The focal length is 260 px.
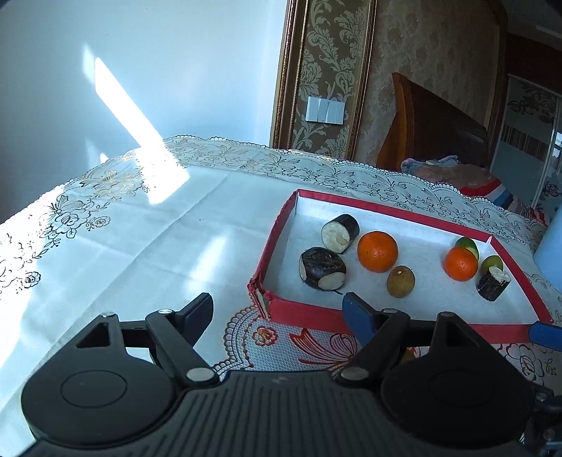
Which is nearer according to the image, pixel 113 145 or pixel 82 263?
pixel 82 263

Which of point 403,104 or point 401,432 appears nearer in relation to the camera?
point 401,432

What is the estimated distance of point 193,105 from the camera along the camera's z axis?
712 millimetres

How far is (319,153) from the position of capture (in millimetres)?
960

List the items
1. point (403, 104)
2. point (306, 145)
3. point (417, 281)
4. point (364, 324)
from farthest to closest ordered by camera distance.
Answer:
point (403, 104) > point (306, 145) > point (417, 281) > point (364, 324)

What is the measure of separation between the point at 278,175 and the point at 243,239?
22.2 centimetres

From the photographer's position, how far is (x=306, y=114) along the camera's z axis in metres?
0.842

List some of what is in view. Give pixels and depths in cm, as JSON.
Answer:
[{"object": "brown kiwi", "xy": [400, 281], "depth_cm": 21.5}, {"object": "red-rimmed white tray", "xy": [363, 288], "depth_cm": 23.5}]

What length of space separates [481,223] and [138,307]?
59.8cm

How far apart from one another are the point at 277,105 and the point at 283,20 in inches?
11.59

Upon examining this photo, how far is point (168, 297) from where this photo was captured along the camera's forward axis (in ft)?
0.641

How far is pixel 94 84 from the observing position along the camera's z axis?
1.709 feet

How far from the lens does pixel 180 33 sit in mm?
563

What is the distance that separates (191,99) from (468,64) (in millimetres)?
2009

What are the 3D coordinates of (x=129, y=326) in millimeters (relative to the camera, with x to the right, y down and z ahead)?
(-57, 36, 86)

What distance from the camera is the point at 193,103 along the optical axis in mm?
707

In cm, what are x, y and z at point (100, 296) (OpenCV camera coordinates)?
(-14.8, 5.2, 18.0)

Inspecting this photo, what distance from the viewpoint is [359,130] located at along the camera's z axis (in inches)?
42.07
